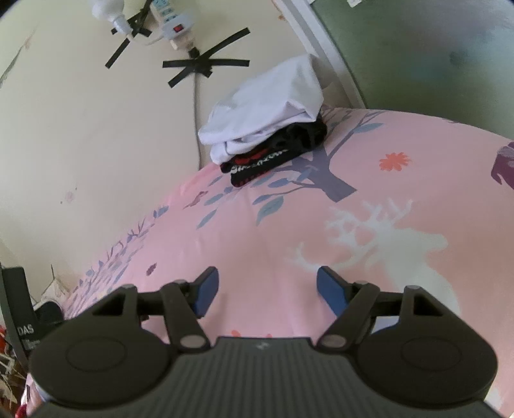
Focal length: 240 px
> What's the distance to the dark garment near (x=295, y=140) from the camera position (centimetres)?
It's roughly 31.3 cm from the lens.
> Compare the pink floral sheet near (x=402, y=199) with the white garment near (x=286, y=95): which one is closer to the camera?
The pink floral sheet is closest.
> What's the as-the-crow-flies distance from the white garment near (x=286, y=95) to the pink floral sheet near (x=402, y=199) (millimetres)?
That's roughly 194 mm.
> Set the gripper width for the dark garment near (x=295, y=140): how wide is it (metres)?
Best guess: 0.043 m.
